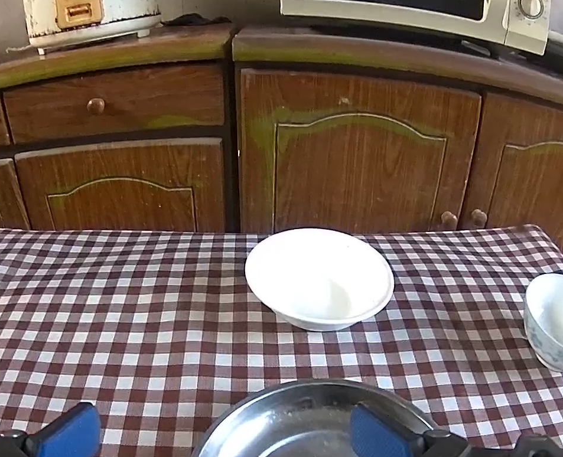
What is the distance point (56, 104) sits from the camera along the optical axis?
620 mm

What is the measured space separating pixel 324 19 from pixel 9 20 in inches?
34.09

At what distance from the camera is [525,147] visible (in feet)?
2.135

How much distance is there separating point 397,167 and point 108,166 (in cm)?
46.3

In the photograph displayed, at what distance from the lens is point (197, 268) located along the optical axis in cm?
52.7

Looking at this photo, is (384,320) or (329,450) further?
(384,320)

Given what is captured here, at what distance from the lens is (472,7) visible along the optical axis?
0.610 metres

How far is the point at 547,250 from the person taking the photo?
605 millimetres

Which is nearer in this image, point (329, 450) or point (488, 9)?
point (329, 450)

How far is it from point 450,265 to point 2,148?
2.417 ft

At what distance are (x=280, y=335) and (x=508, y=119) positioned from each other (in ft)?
1.672

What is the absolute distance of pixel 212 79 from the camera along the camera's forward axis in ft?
2.037

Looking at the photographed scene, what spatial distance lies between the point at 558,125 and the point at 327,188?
1.388 ft

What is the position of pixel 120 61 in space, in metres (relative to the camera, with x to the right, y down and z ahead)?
(-0.229, -0.258, 0.594)

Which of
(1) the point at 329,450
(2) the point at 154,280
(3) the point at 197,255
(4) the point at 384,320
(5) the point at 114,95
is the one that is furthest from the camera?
(5) the point at 114,95

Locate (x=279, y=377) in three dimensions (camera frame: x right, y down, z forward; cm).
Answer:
(-0.1, 13.7, 39.1)

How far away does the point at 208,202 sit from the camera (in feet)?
2.372

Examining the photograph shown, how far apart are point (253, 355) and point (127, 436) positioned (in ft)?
0.476

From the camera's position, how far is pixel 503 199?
69.9cm

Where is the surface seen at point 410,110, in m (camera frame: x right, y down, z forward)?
(0.196, -0.183, 0.633)

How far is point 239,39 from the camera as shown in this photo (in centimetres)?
58.6

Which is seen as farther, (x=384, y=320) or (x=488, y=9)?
(x=488, y=9)

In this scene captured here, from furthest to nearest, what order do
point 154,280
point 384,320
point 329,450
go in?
1. point 154,280
2. point 384,320
3. point 329,450
